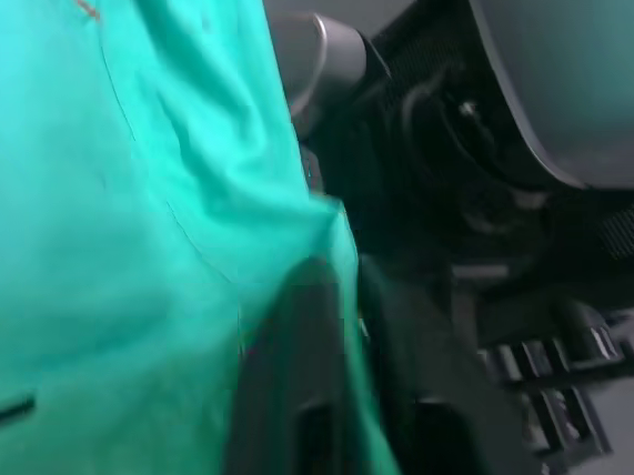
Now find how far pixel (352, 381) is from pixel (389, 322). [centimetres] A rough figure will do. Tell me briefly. Roughly 1 cm.
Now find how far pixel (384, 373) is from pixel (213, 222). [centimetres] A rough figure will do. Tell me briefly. Roughly 6 cm.
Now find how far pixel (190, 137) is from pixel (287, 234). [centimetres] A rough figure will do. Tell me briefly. Roughly 4 cm.
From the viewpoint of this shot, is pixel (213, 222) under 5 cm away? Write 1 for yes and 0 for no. 0
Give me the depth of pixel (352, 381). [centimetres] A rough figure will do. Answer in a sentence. That's 7 cm.
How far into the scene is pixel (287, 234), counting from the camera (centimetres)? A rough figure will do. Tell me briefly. Approximately 11 cm.
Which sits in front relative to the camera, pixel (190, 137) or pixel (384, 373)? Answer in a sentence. Pretty sure it's pixel (384, 373).
